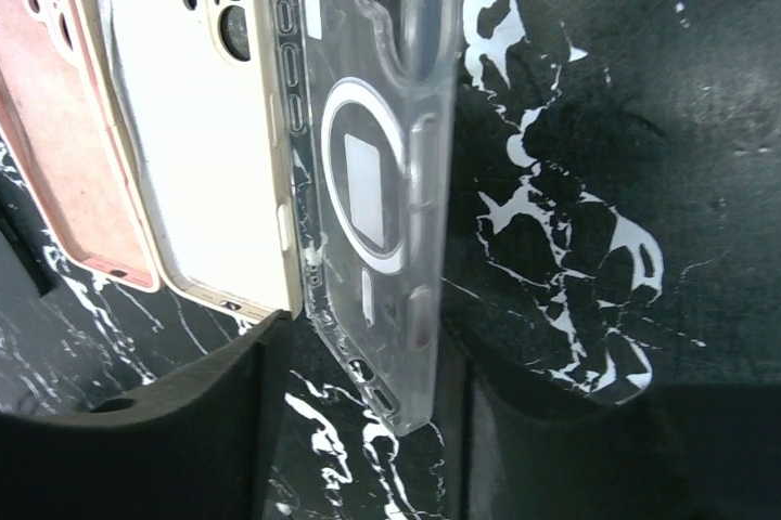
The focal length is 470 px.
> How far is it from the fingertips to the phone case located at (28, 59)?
18 cm in a straight line.
